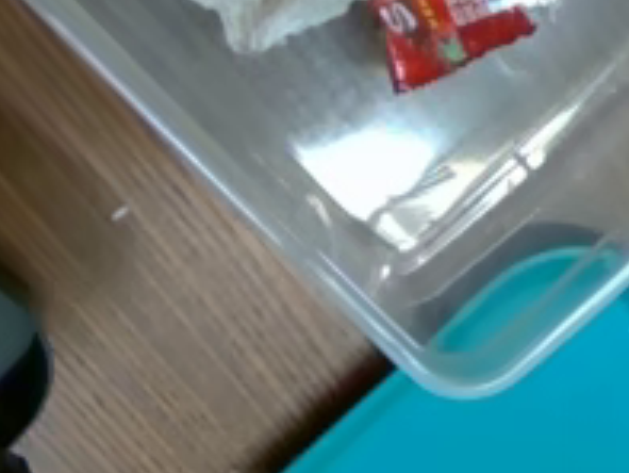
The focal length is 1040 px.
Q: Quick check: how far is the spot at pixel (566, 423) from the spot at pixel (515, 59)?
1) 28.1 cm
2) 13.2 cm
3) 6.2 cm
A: 2) 13.2 cm
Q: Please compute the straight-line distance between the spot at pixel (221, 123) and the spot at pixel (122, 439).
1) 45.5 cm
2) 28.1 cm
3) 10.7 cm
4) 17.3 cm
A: 3) 10.7 cm
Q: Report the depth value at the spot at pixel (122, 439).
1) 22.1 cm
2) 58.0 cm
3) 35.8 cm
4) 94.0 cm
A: 3) 35.8 cm
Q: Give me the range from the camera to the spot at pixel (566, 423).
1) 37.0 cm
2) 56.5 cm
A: 1) 37.0 cm
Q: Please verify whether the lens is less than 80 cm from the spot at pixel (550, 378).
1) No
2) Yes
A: 2) Yes
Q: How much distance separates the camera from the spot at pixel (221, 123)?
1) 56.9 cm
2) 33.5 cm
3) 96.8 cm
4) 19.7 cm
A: 2) 33.5 cm
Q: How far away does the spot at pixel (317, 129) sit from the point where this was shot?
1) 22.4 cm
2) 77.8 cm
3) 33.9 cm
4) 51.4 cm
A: 3) 33.9 cm
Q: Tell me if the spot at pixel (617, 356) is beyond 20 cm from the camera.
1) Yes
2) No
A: 1) Yes
